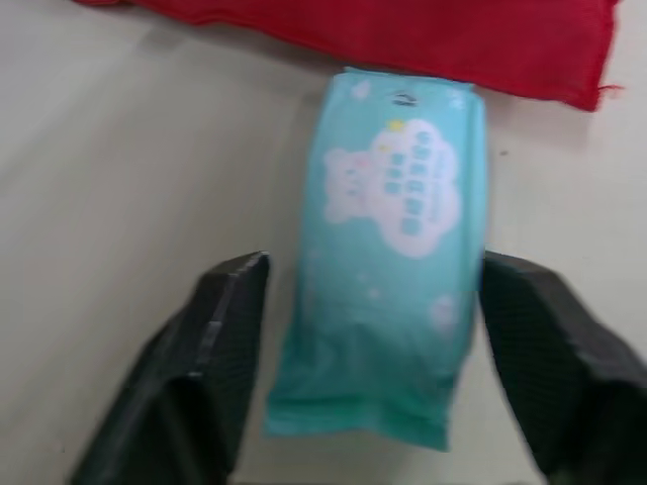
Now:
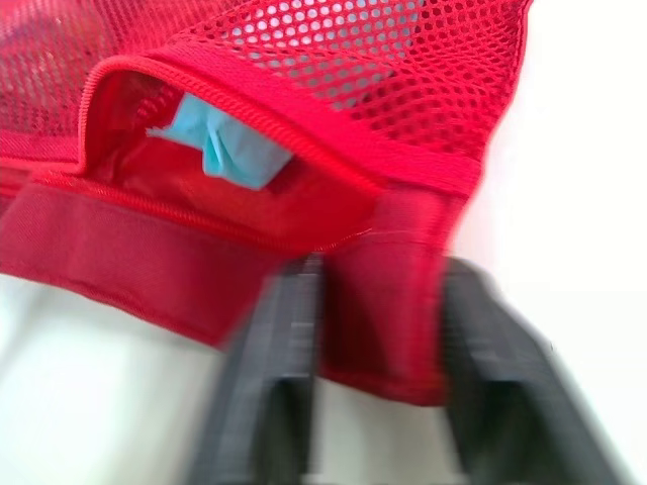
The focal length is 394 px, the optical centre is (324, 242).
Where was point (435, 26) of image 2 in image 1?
out of view
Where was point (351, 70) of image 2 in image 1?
out of view
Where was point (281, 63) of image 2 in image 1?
out of view
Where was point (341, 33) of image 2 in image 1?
out of view
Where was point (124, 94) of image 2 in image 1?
out of view
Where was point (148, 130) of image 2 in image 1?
out of view
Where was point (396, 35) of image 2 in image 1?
out of view
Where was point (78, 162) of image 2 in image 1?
out of view
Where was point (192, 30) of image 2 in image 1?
out of view
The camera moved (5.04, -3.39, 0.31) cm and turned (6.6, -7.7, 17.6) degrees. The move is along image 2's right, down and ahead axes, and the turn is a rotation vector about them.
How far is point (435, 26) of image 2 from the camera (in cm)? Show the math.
In image 1: out of view, so can't triangulate
Depth by eye ≈ 11.8 cm
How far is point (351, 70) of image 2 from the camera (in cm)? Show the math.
In image 1: out of view, so can't triangulate
Depth by eye ≈ 10.2 cm
